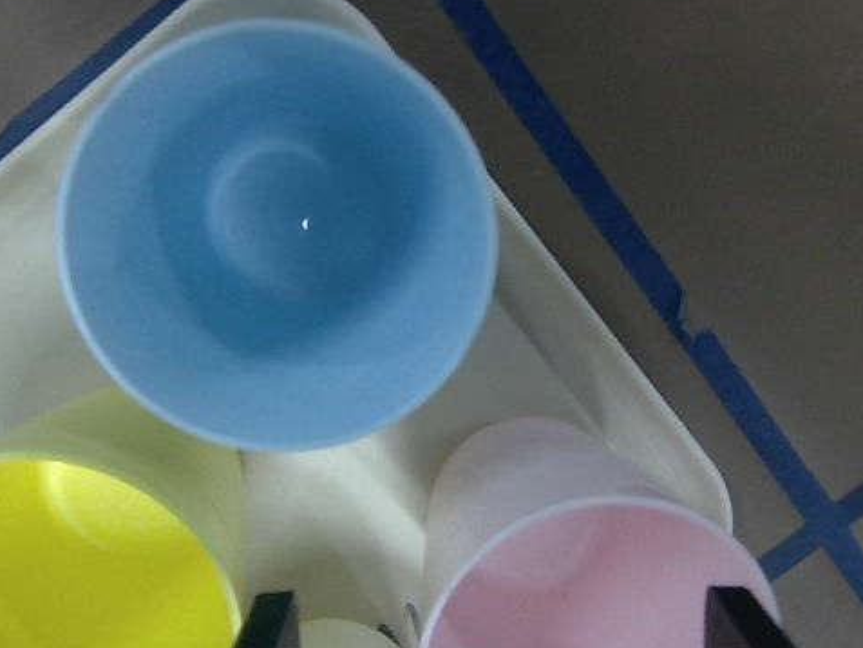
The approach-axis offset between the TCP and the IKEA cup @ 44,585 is 5.4 cm.
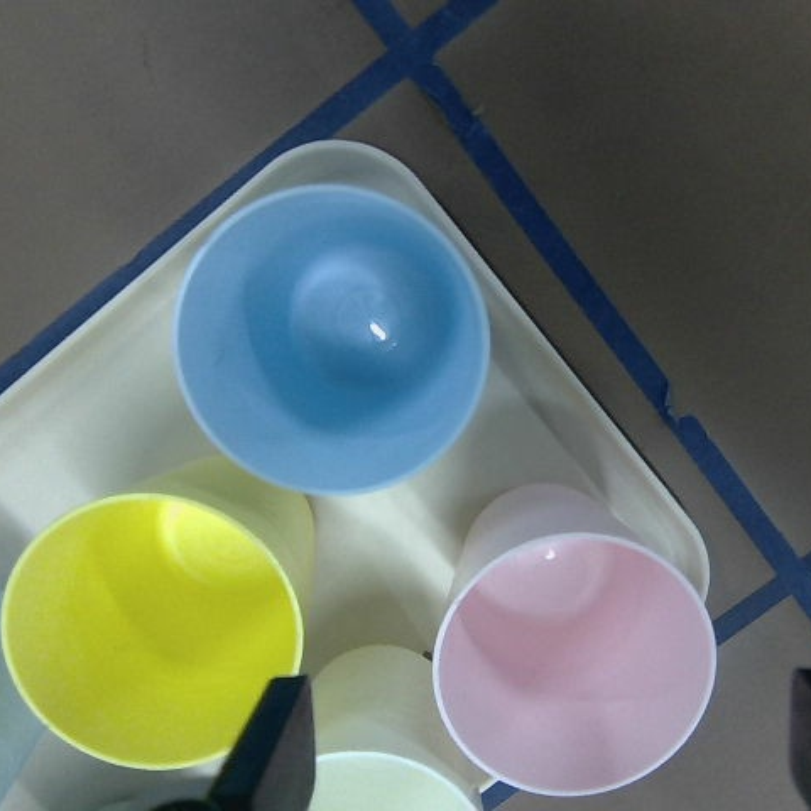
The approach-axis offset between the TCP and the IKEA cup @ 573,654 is 11.3 cm.
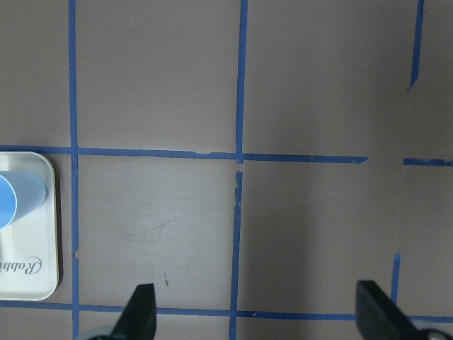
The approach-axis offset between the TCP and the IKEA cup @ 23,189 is 25.8 cm.
